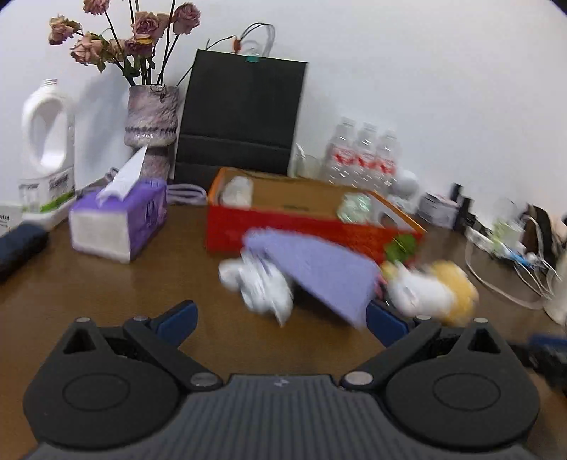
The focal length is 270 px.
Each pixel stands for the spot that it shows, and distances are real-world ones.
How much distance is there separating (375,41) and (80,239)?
778mm

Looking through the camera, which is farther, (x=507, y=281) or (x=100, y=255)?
(x=507, y=281)

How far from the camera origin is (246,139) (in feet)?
1.745

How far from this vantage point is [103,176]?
0.632 m

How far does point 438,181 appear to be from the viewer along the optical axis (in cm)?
72.0

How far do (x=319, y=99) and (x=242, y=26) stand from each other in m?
0.283

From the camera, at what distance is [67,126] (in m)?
0.290

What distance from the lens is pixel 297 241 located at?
288mm

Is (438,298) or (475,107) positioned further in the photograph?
(475,107)

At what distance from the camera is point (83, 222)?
0.259 m

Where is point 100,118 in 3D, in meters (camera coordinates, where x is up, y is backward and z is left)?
(0.336, -0.563, 0.517)

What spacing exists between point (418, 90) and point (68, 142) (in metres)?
0.830

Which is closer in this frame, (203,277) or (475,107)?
(203,277)

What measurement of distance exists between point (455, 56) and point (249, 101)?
662 millimetres

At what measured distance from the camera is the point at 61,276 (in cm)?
22.8

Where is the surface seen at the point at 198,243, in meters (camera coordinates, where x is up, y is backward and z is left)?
(-0.009, -0.361, 0.119)

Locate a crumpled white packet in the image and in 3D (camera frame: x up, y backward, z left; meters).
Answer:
[262,283], at (-0.043, -0.246, 0.019)

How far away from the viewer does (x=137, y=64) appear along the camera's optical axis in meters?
0.417
